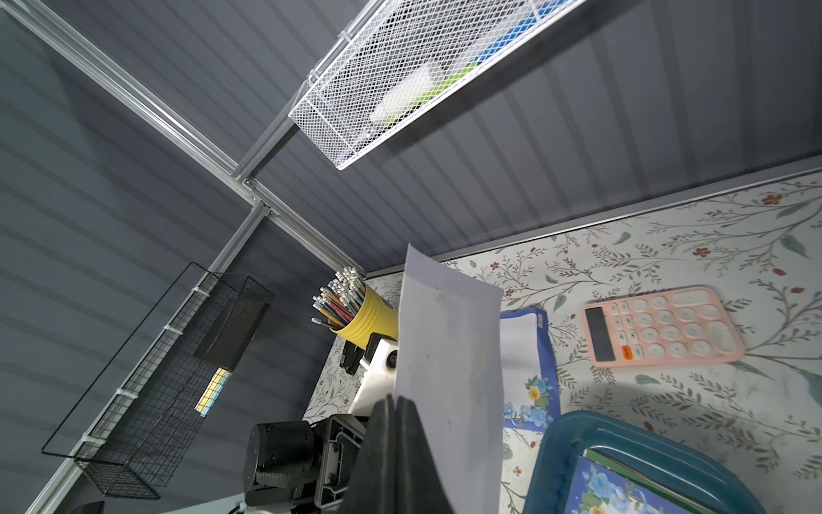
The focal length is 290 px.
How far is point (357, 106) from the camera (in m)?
0.408
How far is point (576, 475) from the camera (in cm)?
33.5
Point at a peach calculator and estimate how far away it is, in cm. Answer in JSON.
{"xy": [672, 327], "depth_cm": 34.5}
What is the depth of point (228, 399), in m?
0.666
